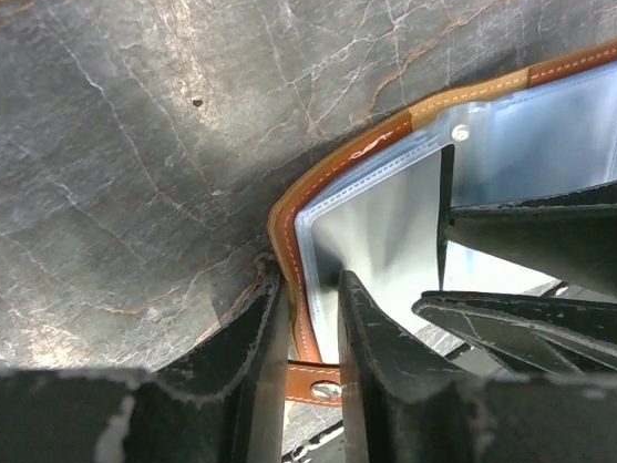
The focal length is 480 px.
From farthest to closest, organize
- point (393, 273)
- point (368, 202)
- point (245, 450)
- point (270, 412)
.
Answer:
1. point (393, 273)
2. point (368, 202)
3. point (270, 412)
4. point (245, 450)

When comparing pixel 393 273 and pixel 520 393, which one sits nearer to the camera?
pixel 520 393

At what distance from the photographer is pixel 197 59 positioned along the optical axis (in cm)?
10.4

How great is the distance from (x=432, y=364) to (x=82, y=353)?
3.73 inches

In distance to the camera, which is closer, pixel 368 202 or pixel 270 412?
pixel 270 412

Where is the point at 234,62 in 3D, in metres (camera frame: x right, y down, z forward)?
(-0.017, -0.039, 0.109)

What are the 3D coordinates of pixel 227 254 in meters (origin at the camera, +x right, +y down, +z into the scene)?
(-0.023, 0.006, 0.136)

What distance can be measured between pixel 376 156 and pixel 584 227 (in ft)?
0.223

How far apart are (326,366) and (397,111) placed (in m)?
0.091

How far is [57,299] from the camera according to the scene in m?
0.116

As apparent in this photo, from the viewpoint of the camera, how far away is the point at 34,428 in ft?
0.105

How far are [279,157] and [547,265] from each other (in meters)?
0.105

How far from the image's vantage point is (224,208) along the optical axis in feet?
0.419

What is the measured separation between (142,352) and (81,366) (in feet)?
0.052

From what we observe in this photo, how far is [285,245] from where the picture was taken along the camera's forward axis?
0.139m

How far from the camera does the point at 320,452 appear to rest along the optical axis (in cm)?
22.7

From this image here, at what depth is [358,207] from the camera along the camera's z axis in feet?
0.475

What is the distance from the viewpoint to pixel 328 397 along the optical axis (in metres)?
0.183

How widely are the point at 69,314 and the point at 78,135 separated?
0.152 ft

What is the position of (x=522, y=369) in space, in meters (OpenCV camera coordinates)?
(0.070, 0.045, 0.156)

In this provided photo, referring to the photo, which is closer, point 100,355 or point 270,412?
point 270,412

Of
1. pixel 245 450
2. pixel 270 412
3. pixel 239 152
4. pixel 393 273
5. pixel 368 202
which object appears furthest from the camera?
pixel 393 273

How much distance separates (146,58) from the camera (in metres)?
0.099
